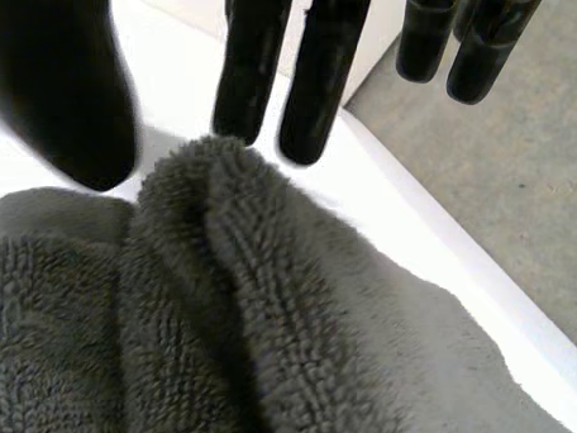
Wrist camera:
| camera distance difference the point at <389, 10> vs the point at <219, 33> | 11.8 cm. |
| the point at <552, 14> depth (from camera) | 72.0 cm. |
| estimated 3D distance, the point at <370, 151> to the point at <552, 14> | 32.2 cm. |
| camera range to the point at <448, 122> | 80.5 cm. |
